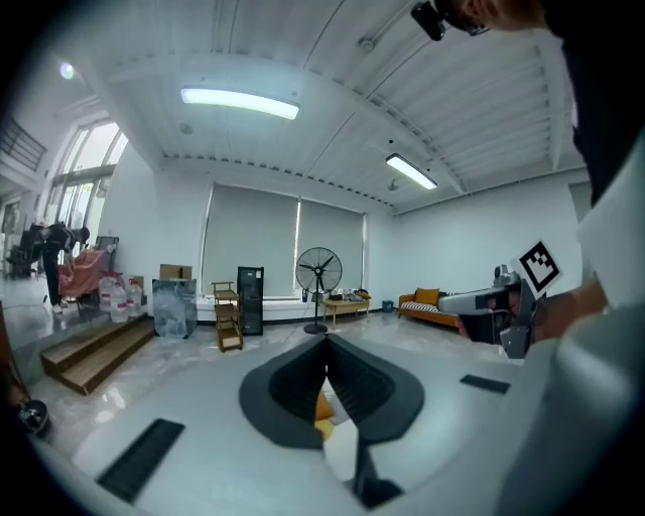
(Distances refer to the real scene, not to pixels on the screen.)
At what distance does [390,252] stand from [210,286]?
14.036 ft

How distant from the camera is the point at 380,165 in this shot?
2.327 meters

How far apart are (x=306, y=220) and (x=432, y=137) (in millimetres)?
2656

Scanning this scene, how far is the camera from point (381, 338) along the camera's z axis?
2.180 m

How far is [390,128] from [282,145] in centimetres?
155.2

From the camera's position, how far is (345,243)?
3588mm

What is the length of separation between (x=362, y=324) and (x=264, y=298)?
197.2cm

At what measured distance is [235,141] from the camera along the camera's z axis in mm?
1774

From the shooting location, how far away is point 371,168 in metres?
2.447

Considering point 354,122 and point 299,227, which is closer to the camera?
point 354,122

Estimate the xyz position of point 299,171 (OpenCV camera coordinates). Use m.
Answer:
(-0.455, -1.754, 2.711)

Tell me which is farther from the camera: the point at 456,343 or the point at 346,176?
the point at 346,176

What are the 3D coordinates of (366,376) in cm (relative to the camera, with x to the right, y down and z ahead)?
(2.5, 6.6, 7.3)

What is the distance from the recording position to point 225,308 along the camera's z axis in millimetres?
1827

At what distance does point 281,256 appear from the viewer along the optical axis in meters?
2.949

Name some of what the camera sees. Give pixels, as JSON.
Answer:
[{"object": "orange pillow", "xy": [320, 405]}]

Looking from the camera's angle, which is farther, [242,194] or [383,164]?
[242,194]

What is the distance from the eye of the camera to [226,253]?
2.496m
